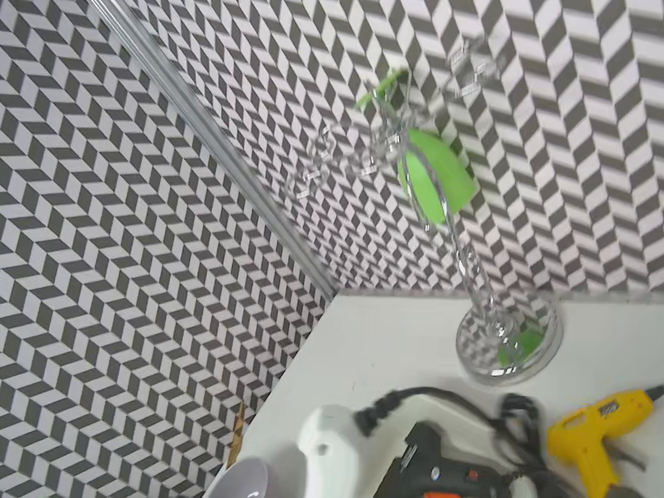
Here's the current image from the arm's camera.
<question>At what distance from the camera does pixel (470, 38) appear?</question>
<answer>0.424m</answer>
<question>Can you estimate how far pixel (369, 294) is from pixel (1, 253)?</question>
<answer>0.578m</answer>
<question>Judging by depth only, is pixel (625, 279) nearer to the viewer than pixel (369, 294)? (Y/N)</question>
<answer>Y</answer>
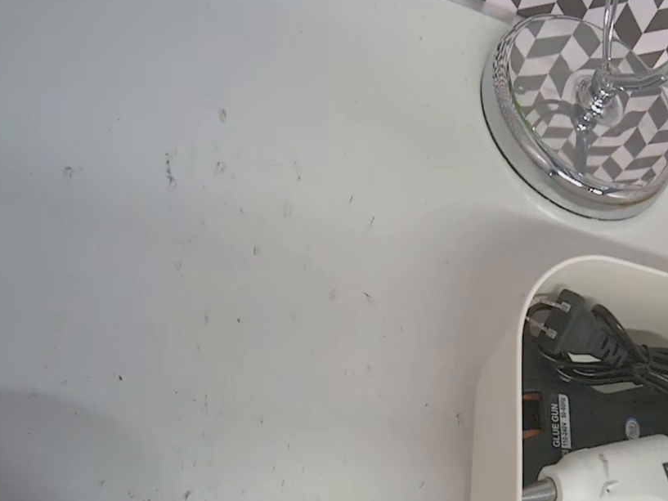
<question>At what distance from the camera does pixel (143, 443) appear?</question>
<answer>0.255m</answer>
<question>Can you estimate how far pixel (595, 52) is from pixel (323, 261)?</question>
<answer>0.262m</answer>
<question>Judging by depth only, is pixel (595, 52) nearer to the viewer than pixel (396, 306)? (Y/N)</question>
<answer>N</answer>
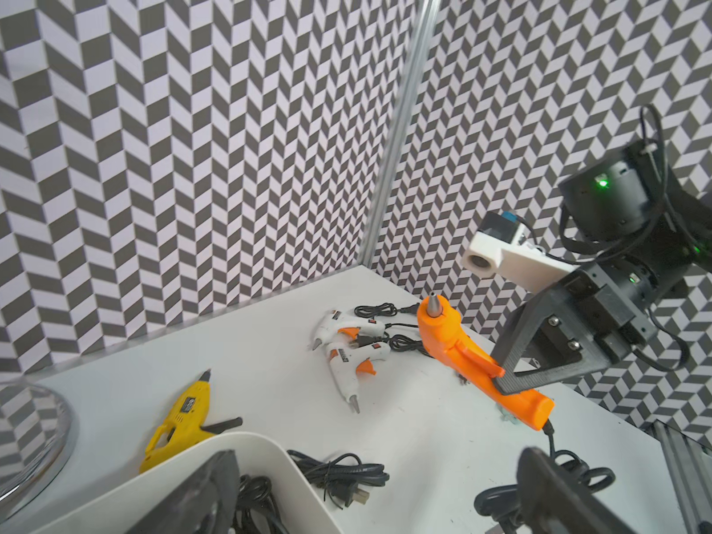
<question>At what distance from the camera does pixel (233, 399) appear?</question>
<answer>0.380m</answer>
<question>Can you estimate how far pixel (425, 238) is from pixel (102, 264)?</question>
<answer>0.648m</answer>
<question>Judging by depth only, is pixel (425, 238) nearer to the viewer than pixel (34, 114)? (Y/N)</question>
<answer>N</answer>
